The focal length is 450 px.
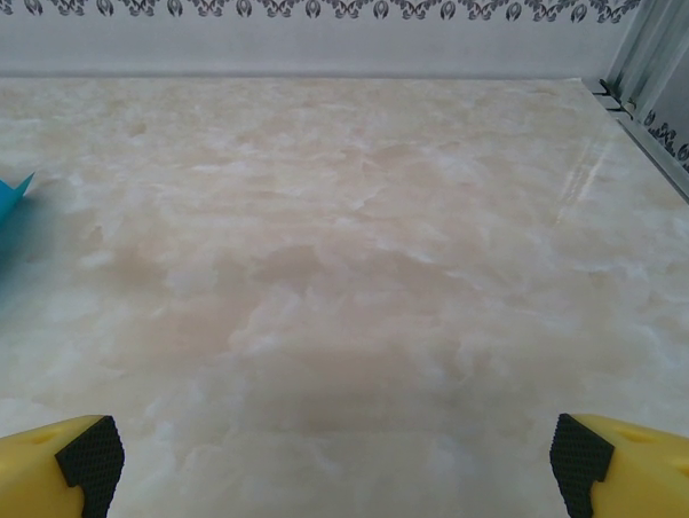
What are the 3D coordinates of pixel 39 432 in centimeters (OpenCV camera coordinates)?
(-5.7, 3.2, 8.1)

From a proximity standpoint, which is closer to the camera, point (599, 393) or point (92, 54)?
point (599, 393)

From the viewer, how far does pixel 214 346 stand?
8.14 inches

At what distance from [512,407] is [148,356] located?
0.534ft

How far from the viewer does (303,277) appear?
23.8 centimetres

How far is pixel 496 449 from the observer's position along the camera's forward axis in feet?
0.590

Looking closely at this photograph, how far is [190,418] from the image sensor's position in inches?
7.19

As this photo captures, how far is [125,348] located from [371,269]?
12.7 cm

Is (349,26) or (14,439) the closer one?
(14,439)

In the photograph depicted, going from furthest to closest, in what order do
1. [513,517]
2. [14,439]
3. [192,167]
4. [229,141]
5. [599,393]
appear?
[229,141] > [192,167] > [599,393] > [513,517] > [14,439]

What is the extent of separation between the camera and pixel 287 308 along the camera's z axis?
223 mm

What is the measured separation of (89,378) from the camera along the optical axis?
7.59 inches

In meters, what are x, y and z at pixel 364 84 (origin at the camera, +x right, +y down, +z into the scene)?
(0.017, -0.150, 0.390)

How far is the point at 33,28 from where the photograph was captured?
383mm

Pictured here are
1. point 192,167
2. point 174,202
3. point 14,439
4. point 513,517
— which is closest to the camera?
point 14,439

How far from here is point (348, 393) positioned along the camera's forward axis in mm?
194

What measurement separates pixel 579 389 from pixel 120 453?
18.7 cm

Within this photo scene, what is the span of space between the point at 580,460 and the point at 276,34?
405 millimetres

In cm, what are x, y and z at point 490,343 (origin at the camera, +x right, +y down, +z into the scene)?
(7.0, 4.0, 21.5)

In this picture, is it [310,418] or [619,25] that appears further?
[619,25]

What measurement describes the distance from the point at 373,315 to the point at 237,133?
0.185 m

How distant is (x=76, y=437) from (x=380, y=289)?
0.560ft

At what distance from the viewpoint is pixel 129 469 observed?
0.168 m
